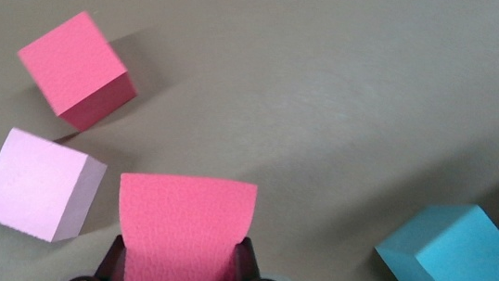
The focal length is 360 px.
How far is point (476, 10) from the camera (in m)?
0.348
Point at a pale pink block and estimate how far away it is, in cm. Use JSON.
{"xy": [40, 187], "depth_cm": 24.7}
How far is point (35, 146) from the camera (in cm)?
25.3
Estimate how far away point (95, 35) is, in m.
0.271
